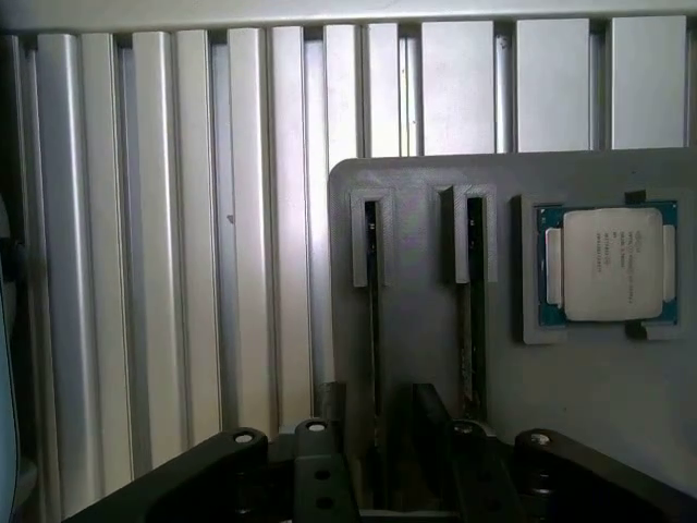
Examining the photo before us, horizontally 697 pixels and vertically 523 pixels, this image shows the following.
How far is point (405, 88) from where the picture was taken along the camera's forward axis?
18.0cm

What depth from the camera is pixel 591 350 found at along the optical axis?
0.174 m

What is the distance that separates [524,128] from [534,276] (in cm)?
6.3

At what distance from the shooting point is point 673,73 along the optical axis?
0.177m

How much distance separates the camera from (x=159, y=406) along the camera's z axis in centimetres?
18.5

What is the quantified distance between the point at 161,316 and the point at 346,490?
0.133 m

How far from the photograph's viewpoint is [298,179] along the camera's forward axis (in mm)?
181

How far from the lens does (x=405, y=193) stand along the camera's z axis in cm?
17.2

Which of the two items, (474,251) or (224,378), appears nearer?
(474,251)

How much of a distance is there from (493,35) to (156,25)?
0.141 metres

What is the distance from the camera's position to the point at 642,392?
17.5 cm

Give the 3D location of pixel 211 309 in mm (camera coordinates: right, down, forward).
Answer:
(-58, 19, 184)

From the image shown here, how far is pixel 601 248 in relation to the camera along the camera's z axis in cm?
15.9

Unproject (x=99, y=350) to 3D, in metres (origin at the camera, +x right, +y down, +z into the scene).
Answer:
(-0.108, 0.036, 0.185)

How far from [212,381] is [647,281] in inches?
7.04

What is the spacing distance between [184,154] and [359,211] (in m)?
0.085

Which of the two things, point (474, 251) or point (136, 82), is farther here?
point (136, 82)

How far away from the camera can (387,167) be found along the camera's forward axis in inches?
6.79

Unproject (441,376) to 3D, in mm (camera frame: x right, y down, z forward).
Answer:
(38, 45, 175)

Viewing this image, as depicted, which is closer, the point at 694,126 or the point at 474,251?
the point at 474,251

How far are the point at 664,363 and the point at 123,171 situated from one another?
0.791 ft
